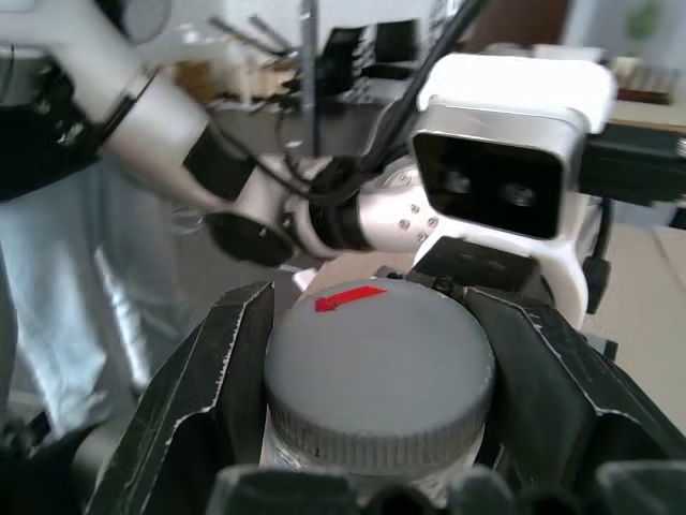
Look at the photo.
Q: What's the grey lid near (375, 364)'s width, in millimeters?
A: 42 millimeters.
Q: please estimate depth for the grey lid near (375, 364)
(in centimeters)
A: 8.0 centimeters.
